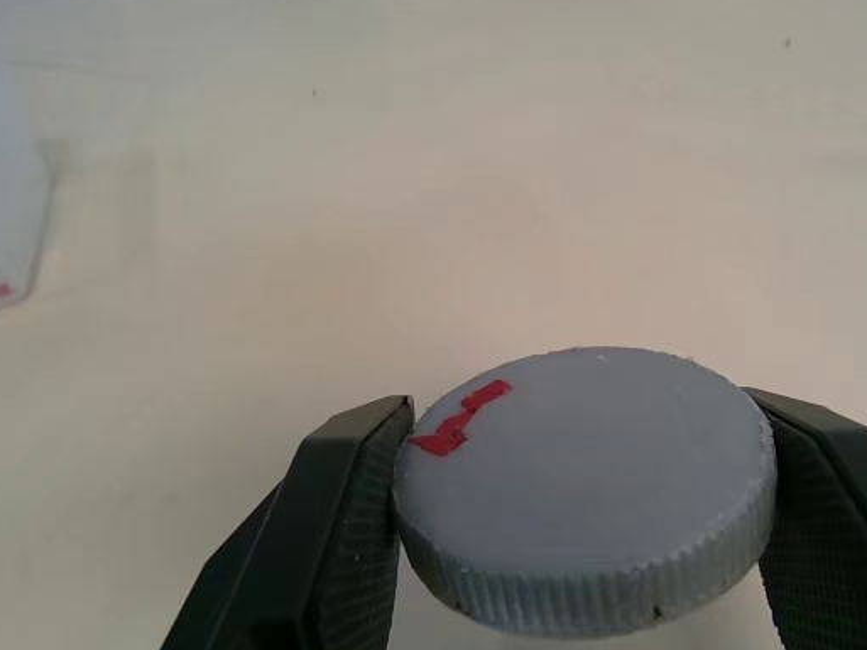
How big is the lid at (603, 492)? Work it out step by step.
Physical size ≈ 4.4 cm
Edges: (394, 492), (774, 492)
Apparent size = 774 - 394 = 380 px
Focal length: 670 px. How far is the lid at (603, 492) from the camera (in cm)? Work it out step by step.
Depth = focal length · physical size / apparent size = 670 · 4.4 / 380 = 7.8 cm
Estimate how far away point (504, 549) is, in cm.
7.0
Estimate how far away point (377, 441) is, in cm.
8.2
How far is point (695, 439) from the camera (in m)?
0.08
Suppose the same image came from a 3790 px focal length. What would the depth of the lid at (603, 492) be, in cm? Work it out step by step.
Depth = focal length · physical size / apparent size = 3790 · 4.4 / 380 = 43.9 cm
